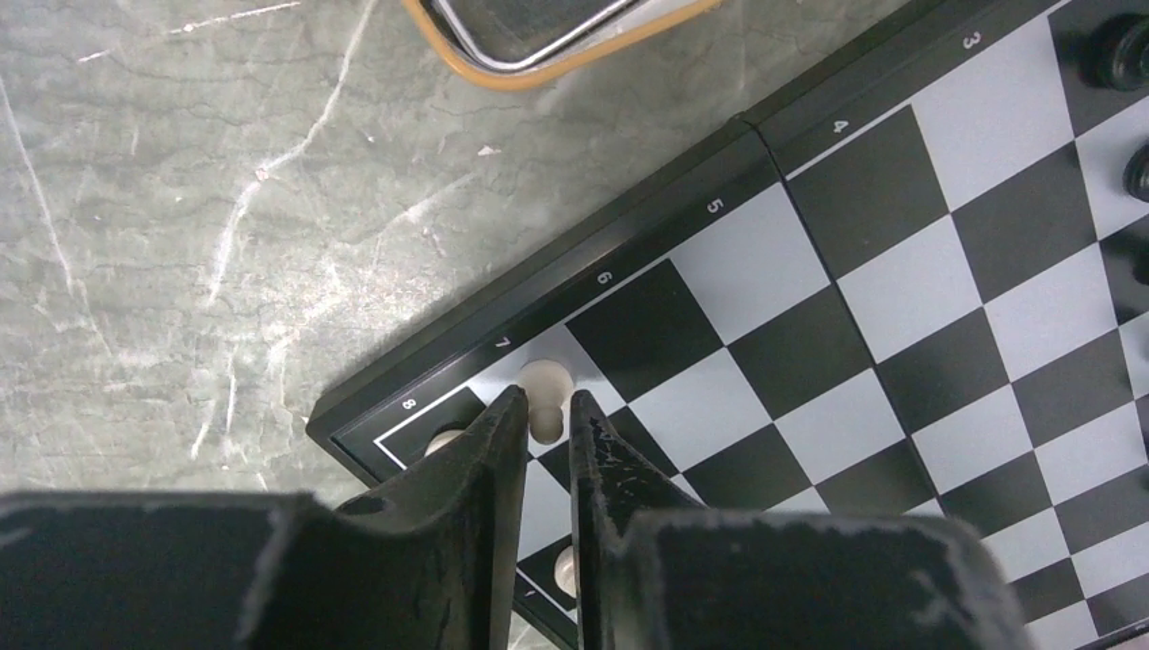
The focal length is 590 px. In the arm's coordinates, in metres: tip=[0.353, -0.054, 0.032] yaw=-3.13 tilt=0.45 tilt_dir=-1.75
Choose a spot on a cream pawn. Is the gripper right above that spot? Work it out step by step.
Cream pawn: pixel (545, 381)
Spot straight below the gripper: (549, 397)
Error right in the image ~ -0.001 m
Error up in the image ~ 0.002 m
Image right, in the arm's axes = (cos(yaw), sin(yaw)) = (cos(-3.13), sin(-3.13)) = (-1.000, -0.012)
Image up, in the arm's axes = (-sin(yaw), cos(yaw)) = (0.012, -1.000)
Move = error right * image right + error up * image up = -0.001 * (-1.000, -0.012) + 0.002 * (0.012, -1.000) = (0.001, -0.002) m
Goal = tip + move = (0.353, -0.054) + (0.001, -0.002) = (0.354, -0.056) m
Distance to move = sqrt(0.001**2 + (-0.002)**2) = 0.002 m
Lined up (within 0.02 m)? 0.002 < 0.02, so yes
